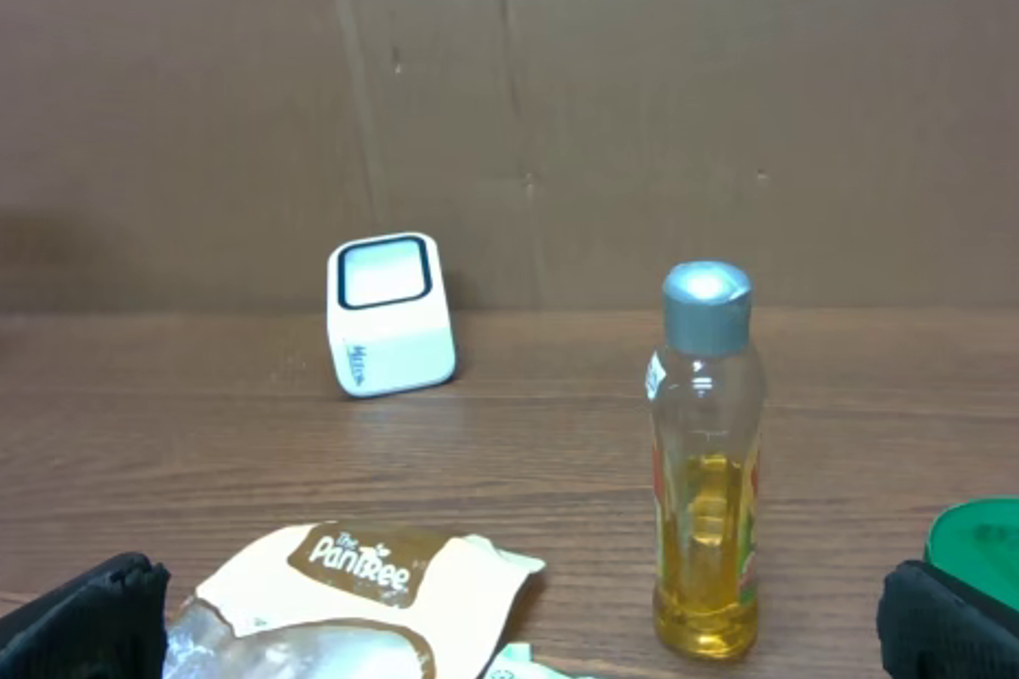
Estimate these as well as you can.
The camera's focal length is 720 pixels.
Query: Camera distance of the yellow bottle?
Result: approximately 252mm
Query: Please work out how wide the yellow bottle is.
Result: approximately 37mm
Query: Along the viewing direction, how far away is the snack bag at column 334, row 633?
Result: approximately 305mm
